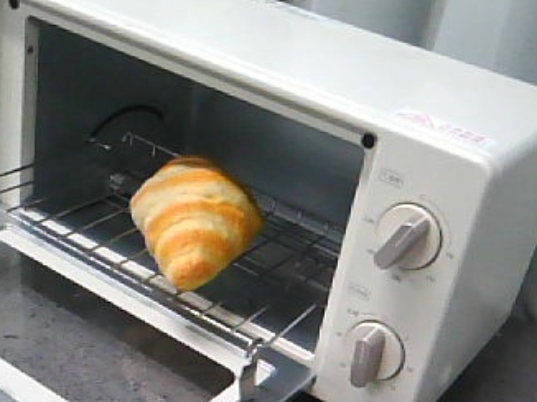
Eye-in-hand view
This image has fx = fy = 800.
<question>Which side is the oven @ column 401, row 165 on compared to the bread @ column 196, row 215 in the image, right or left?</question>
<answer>right</answer>
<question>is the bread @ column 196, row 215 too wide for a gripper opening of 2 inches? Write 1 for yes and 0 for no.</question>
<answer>1</answer>
